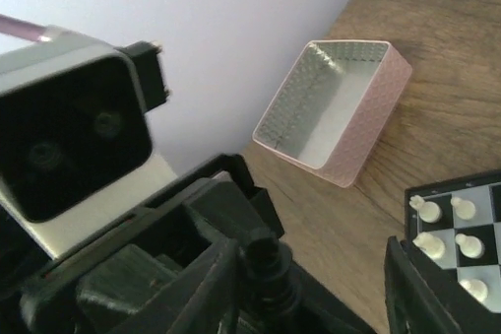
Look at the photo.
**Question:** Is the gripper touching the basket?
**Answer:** No, it isn't

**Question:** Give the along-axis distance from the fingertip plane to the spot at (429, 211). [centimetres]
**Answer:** 19.5 cm.

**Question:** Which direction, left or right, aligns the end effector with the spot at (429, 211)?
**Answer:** Right.

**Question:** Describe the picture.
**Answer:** A black robot gripper is seen above a wooden table with a pink basket and part of a checkered board holding white game pieces.

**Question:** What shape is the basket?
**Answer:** It is rectangular with rounded corners.

